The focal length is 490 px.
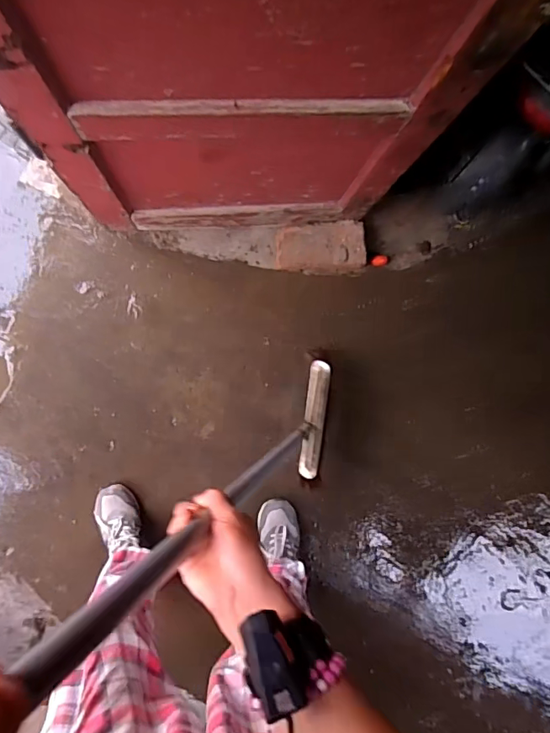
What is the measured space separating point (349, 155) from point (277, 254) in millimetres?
396

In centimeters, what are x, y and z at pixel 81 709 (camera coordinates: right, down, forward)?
(-24.7, 43.7, 62.1)

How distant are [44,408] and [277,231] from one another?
2.453 ft

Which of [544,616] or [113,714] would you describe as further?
[544,616]

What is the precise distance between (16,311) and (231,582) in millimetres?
1069

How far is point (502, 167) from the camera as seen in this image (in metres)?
0.947

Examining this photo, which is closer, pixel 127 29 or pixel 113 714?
pixel 127 29

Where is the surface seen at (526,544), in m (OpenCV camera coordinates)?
(0.711, 0.502, 1.375)

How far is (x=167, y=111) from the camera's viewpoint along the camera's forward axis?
27.47 inches

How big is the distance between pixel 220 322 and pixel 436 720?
1241 millimetres

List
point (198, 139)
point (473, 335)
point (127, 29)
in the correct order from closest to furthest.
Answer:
point (127, 29), point (198, 139), point (473, 335)

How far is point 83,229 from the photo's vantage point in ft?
4.065

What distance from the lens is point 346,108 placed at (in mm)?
730

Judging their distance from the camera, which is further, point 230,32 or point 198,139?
point 198,139

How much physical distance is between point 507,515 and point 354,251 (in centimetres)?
85.6

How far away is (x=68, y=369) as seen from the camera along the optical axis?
122.8cm

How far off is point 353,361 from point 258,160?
60.9 centimetres

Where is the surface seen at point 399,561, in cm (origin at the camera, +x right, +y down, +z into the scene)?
(34.9, 54.6, 136.1)

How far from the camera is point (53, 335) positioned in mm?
1227

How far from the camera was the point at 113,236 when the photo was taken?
1.248 meters

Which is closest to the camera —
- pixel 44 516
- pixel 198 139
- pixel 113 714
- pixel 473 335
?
pixel 113 714

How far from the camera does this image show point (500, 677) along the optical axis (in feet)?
4.512

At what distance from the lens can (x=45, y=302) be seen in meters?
1.232
